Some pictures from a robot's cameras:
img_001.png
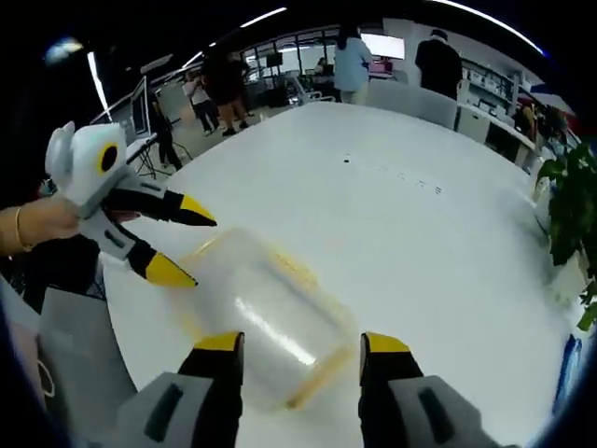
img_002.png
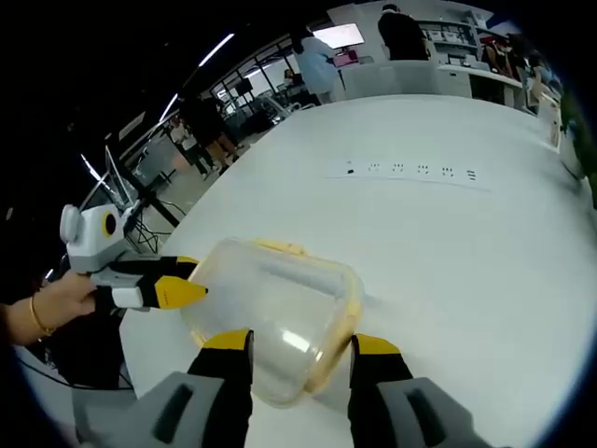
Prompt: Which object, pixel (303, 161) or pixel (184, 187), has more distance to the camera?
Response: Pixel (184, 187)

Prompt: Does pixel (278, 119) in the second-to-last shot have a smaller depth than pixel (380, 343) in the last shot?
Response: No

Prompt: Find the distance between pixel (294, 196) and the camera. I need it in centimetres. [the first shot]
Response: 34.8 cm

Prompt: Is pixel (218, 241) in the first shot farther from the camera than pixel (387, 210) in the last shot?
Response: Yes

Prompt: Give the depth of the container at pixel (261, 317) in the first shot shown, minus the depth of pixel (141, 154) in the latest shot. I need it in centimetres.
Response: -328.4 cm

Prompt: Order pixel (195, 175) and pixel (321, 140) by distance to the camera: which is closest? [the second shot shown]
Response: Pixel (321, 140)

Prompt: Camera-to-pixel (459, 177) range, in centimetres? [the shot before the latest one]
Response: 33.8 cm

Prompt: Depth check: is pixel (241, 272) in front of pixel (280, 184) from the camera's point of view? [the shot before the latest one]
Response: Yes

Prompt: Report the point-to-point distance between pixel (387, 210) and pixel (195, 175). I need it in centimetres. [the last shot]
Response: 453.0 cm

